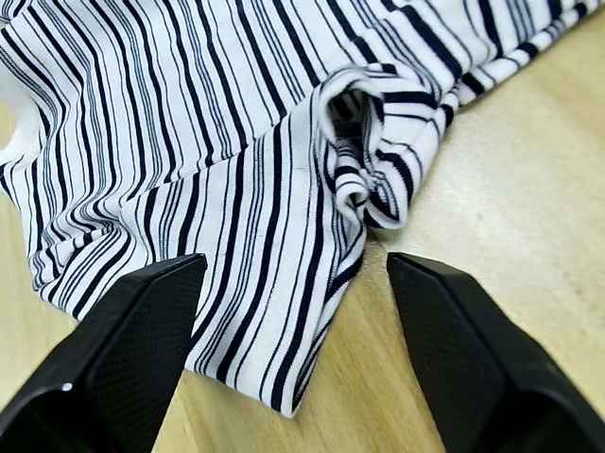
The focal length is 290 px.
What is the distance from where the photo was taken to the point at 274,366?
9.9cm

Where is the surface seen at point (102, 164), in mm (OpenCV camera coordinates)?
(-109, -43, 157)

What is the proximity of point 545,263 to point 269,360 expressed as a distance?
0.298 ft

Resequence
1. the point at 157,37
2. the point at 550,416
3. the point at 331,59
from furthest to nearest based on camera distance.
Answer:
1. the point at 157,37
2. the point at 331,59
3. the point at 550,416

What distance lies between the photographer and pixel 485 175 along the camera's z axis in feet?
0.303

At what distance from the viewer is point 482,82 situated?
93 mm

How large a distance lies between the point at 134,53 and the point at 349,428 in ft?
0.693

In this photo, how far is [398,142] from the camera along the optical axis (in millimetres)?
87

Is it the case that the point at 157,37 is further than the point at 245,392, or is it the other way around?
the point at 157,37

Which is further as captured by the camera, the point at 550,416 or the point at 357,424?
the point at 357,424

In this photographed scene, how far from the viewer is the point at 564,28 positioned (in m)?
0.087

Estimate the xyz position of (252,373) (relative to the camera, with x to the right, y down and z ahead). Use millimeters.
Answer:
(-17, 46, 101)

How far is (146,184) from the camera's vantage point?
14.1 centimetres

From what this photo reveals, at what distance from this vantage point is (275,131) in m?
0.116

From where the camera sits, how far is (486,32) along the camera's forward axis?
0.092 metres

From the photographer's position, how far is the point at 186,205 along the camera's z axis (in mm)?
128

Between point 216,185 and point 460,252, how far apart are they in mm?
98

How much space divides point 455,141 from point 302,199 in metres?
0.055

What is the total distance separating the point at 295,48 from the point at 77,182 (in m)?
0.139

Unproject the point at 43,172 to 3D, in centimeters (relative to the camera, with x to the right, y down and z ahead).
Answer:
(-15.7, -4.3, 17.3)

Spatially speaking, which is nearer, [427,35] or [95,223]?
[427,35]

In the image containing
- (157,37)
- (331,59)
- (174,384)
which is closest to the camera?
(174,384)

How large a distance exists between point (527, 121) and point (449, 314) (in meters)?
0.072
